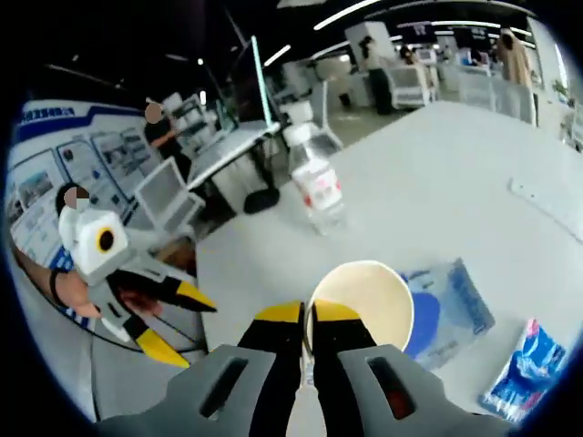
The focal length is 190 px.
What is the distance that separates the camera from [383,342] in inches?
3.65

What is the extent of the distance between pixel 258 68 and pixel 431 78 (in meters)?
2.76

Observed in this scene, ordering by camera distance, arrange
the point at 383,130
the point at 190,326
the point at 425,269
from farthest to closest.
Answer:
1. the point at 383,130
2. the point at 190,326
3. the point at 425,269

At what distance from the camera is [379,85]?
260.7 centimetres

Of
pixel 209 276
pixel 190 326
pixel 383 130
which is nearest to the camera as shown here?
pixel 190 326

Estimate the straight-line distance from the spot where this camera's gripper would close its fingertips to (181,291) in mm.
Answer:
142

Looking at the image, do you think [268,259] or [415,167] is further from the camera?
[415,167]

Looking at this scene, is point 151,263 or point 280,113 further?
point 280,113

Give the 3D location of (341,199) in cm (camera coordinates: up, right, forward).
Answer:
(2.1, 5.9, 27.9)

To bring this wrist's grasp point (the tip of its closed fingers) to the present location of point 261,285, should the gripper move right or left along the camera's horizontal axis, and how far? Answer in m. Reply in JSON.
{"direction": "left", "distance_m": 0.071}

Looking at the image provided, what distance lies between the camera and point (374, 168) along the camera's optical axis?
0.40m

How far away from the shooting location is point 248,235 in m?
0.39

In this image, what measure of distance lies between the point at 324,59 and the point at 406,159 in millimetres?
4202

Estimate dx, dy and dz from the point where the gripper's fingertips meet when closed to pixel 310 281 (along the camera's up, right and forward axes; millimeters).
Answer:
(-39, 2, 130)

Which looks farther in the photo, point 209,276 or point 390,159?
point 390,159

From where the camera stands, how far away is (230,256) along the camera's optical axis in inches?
14.27

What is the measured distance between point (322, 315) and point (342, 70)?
169.47 inches

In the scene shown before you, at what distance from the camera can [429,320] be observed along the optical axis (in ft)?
0.47

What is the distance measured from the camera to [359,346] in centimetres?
5.8

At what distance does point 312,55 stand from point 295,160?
14.860 feet

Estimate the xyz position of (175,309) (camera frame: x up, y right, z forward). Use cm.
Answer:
(-17.6, -22.9, 26.8)

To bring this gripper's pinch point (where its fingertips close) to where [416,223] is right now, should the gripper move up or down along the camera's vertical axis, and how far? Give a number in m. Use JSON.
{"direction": "up", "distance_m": 0.041}

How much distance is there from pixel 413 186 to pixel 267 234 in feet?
0.96

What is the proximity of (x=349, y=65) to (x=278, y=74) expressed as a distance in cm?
154.2

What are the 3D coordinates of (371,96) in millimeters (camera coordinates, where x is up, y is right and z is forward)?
(2221, 1336, 3018)

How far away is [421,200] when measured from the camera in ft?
0.93

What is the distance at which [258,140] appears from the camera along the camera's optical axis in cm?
41.7
